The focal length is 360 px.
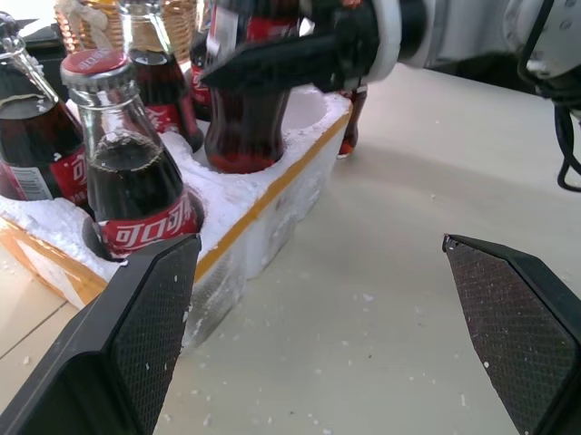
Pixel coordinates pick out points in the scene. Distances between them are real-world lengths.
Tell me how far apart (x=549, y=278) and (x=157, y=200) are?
16.0 centimetres

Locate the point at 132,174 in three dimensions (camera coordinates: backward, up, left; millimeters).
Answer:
(-167, 21, 73)

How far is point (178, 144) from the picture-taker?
0.253 meters

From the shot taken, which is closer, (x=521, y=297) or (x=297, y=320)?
(x=521, y=297)

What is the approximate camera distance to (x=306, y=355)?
24.7 cm

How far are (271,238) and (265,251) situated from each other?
11 mm

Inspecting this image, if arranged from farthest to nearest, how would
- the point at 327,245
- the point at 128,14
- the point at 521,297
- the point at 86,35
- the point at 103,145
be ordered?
the point at 86,35 > the point at 327,245 > the point at 128,14 > the point at 103,145 > the point at 521,297

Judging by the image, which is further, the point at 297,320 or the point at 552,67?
the point at 297,320

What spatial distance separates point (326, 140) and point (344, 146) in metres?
0.126

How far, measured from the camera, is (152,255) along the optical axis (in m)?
0.078

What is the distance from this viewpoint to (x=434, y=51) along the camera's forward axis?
7.81 inches

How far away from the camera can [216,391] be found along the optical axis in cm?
22.7

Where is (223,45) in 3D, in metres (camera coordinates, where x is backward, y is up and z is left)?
(-0.209, 0.101, 0.038)

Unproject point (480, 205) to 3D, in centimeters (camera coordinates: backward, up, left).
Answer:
(-37.9, 1.5, -20.3)

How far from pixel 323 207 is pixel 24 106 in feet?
0.813

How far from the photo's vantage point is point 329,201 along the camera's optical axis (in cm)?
36.6

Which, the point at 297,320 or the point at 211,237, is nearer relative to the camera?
the point at 211,237

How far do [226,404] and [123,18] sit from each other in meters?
0.253

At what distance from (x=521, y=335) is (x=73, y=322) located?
0.273 feet

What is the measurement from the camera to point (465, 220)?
0.359 metres

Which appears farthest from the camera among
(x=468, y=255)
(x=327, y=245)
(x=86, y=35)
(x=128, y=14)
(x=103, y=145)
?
(x=86, y=35)

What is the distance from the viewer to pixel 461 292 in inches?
3.72

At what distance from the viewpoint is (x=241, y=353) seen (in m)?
0.246
